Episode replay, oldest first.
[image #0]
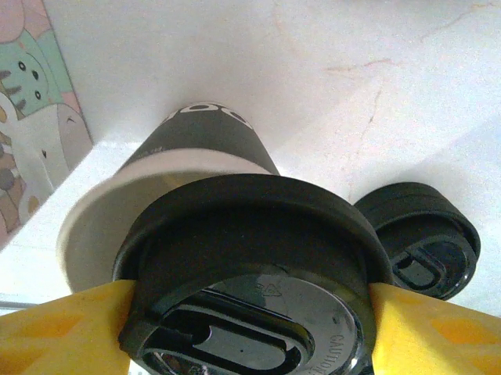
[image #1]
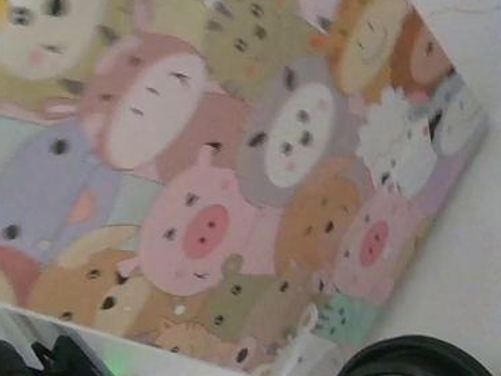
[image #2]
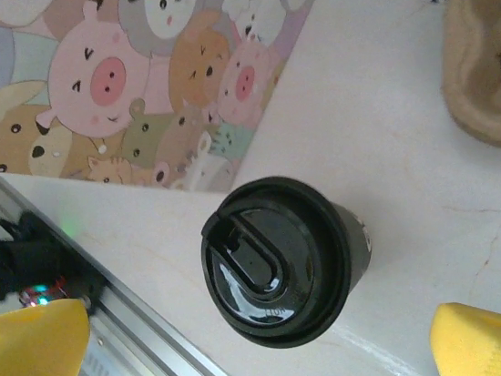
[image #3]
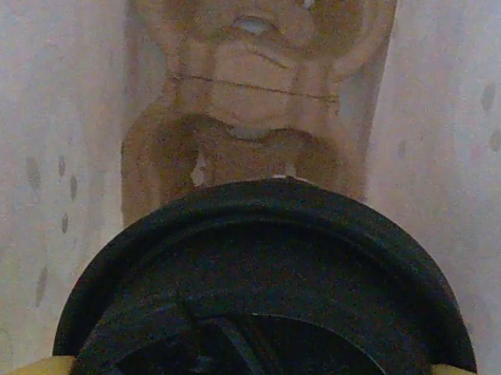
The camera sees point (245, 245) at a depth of 8cm.
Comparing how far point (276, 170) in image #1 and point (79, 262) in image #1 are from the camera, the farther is point (276, 170) in image #1.
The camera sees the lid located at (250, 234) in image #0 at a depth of 7cm.
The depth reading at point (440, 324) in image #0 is 7cm.
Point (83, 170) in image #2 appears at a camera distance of 21cm.
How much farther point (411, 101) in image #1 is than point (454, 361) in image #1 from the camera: 8cm.
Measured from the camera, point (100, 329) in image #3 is 7cm away.
